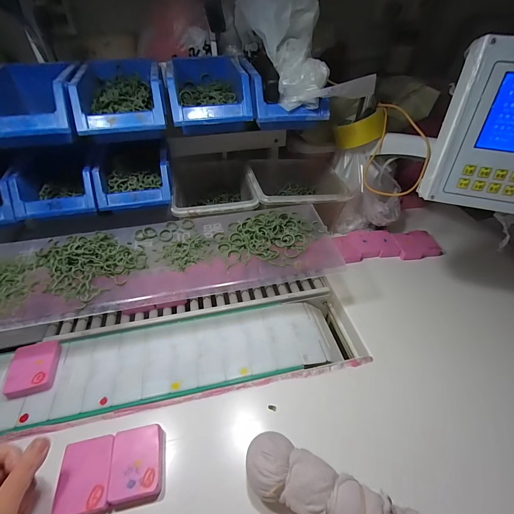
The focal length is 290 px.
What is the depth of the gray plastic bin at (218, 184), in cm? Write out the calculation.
Endpoints: (172, 191), (256, 187)
True size ~ 18.1 cm
Apparent size = sqrt((256 - 172)**2 + (191 - 187)**2) = 84 px
Depth = focal length * true size / apparent size = 290 * 18.1 / 84 = 62.5 cm
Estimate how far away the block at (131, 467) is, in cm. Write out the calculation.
Endpoints: (138, 427), (134, 506)
True size ~ 9.2 cm
Apparent size = sqrt((138 - 134)**2 + (506 - 427)**2) = 79 px
Depth = focal length * true size / apparent size = 290 * 9.2 / 79 = 33.8 cm
